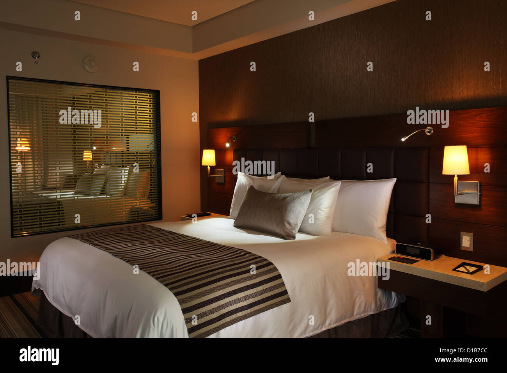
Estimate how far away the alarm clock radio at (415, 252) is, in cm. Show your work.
Opposite edges: (395, 247), (440, 255)
Actual span: about 30.4 cm
Span in pixels = sqrt((440 - 395)^2 + (255 - 247)^2) = 46 px
Focal length: about 420 px
Distance = focal length * actual span / span in pixels = 420 * 30.4 / 46 = 277.6 cm
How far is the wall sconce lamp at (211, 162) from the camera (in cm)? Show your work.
Opposite edges: (204, 149), (222, 183)
Actual span: about 42.8 cm
Span in pixels = sqrt((222 - 204)^2 + (183 - 149)^2) = 38 px
Distance = focal length * actual span / span in pixels = 420 * 42.8 / 38 = 473.1 cm
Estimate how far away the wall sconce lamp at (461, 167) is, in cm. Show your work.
Opposite edges: (448, 145), (470, 204)
Actual span: about 40.0 cm
Span in pixels = sqrt((470 - 448)^2 + (204 - 145)^2) = 63 px
Distance = focal length * actual span / span in pixels = 420 * 40.0 / 63 = 266.7 cm
